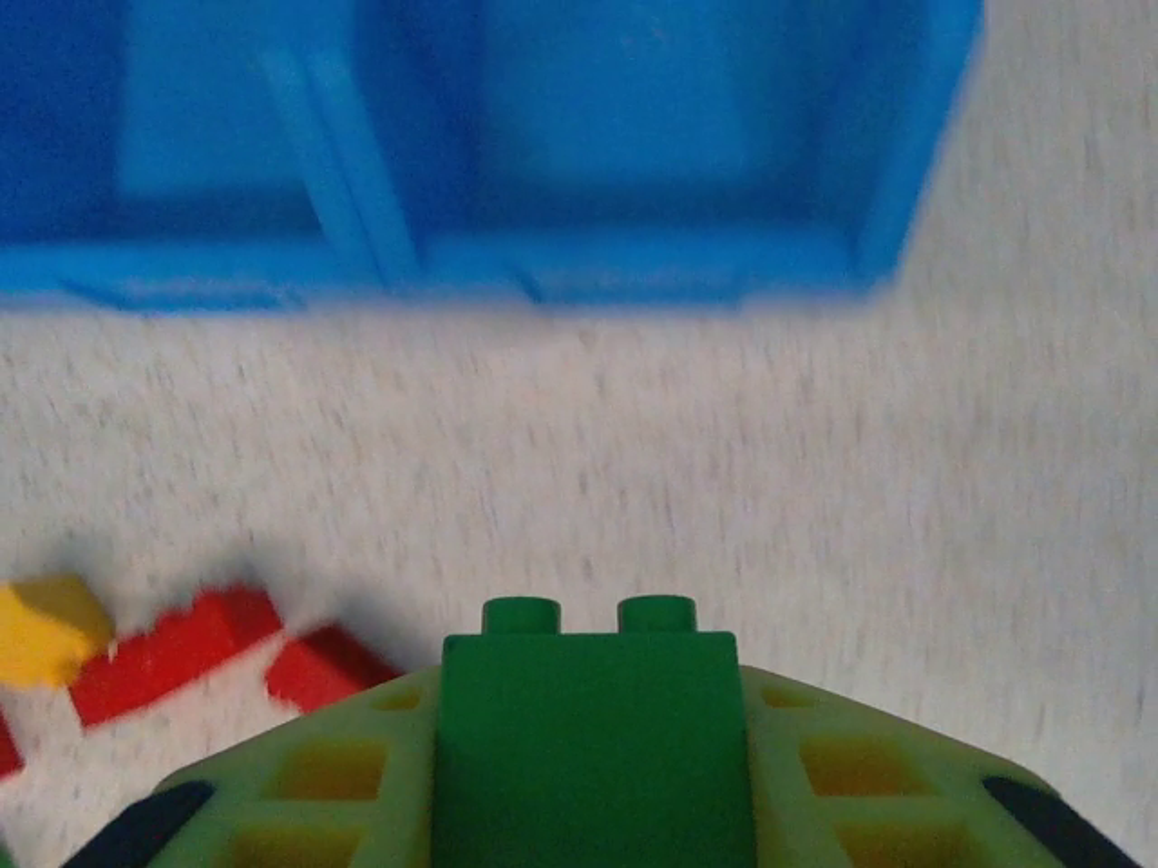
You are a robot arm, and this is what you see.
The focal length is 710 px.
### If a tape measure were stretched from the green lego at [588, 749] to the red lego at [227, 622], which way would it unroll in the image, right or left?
left

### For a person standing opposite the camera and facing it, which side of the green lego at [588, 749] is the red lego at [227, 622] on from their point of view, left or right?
right

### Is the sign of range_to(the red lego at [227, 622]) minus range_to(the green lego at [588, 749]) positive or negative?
positive

